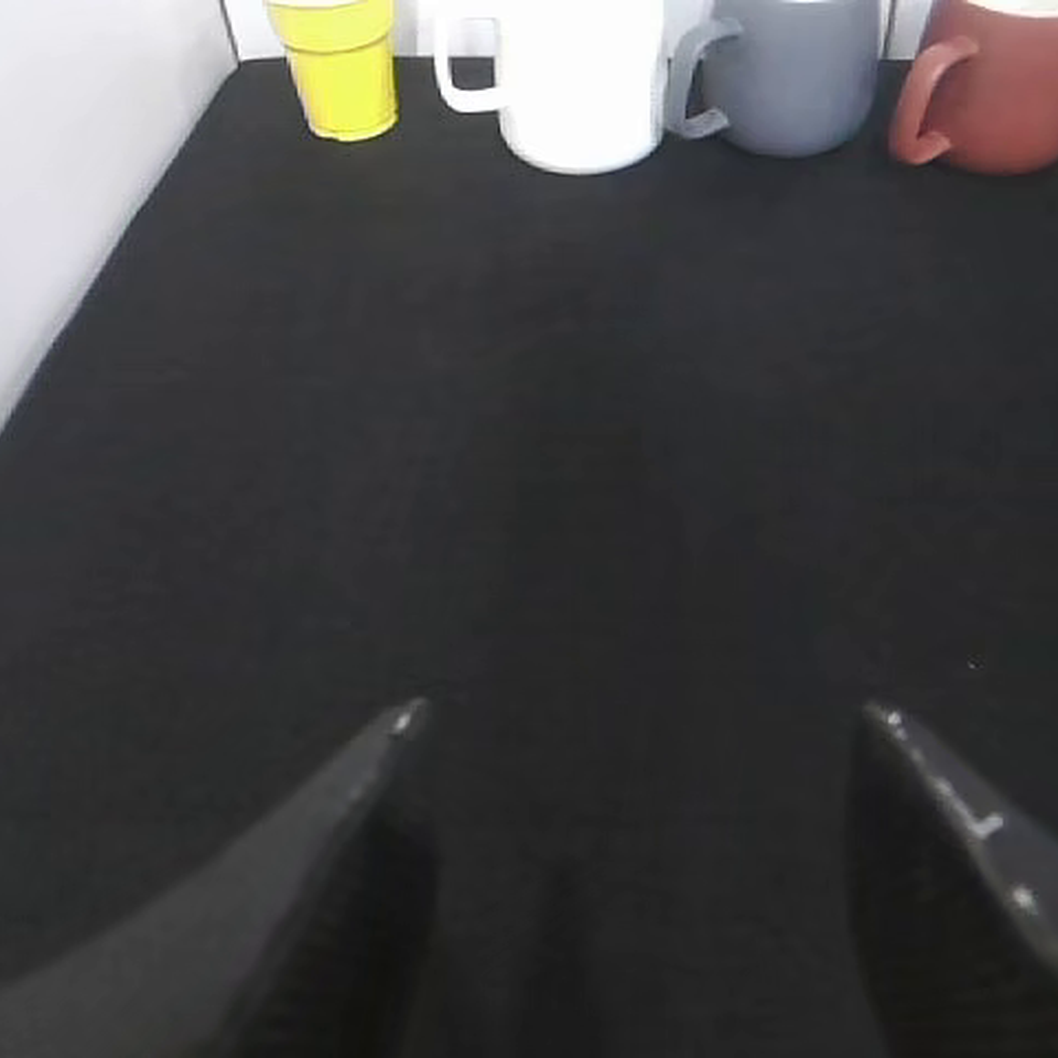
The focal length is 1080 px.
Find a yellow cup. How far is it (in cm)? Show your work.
Location: (338, 42)
Opposite edges: (291, 71), (392, 68)
Size in pixels = √((392 - 291)² + (71 - 68)²) = 101 px
Physical size ≈ 5.0 cm
Distance = focal length · physical size / size in pixels = 1080 · 5.0 / 101 = 53.5 cm
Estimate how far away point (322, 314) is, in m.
0.466
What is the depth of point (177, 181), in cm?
54.3
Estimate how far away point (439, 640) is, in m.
0.349
